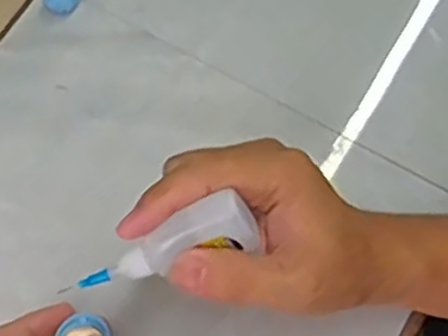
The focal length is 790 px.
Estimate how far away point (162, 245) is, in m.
0.365
